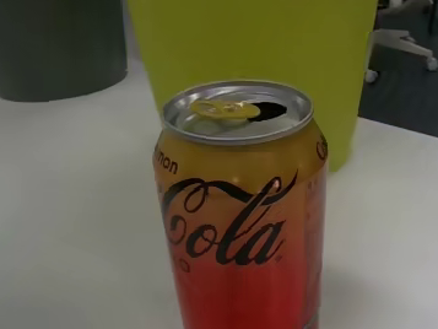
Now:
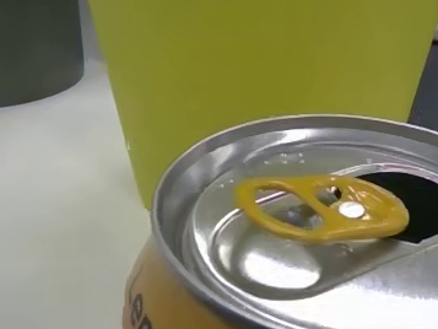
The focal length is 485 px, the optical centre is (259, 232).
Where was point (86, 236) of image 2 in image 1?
[132, 184]
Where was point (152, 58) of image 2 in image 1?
[174, 58]
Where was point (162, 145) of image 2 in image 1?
hidden
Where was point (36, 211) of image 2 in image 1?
[97, 170]
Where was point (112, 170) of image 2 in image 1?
[150, 142]
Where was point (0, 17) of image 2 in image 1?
[66, 31]
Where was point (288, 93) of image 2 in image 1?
[263, 78]
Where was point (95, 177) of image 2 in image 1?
[137, 147]
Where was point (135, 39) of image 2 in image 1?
[163, 46]
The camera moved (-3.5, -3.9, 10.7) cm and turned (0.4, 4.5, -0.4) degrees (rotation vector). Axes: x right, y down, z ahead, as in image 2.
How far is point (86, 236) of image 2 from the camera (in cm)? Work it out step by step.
In image 1: (132, 184)
Lens distortion: small
Without the rotation = (132, 184) rotated by (-0.4, -4.5, 0.4) degrees = (91, 185)
Parallax in y = 185 - 236 = -51 px
Pixels from centre = 185 - 232 = -47 px
Depth = (focal length * move down - pixels from centre * move ahead) / parallax = (485 * (-3.9) - (-47) * 10.7) / (-51) = (-1891.5 - (-502.9)) / (-51) = -1388.6 / (-51) = 27.2 cm
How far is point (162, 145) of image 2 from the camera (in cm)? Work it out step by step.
In image 1: hidden, so can't triangulate
Estimated depth ~ 24.3 cm
